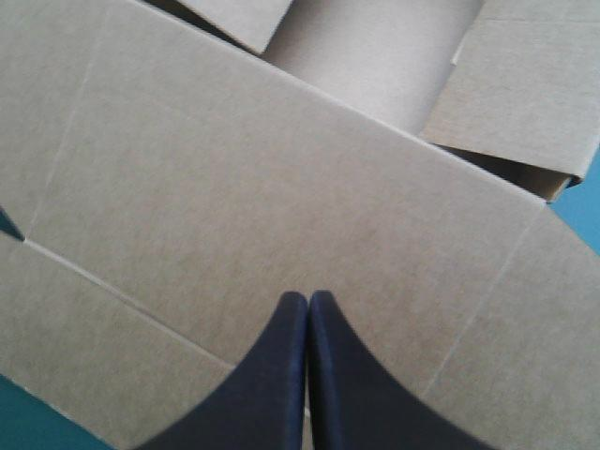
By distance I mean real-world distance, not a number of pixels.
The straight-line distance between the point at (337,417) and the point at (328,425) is 0.2 centimetres.
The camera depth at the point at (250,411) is 6.9 centimetres.
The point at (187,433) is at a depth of 6.2 centimetres.
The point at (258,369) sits 8.2 centimetres from the camera.
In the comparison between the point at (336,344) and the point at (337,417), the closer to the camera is the point at (337,417).
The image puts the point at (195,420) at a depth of 6.6 centimetres.
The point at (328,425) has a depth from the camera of 6.6 centimetres.
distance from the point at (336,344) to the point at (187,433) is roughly 3.6 centimetres
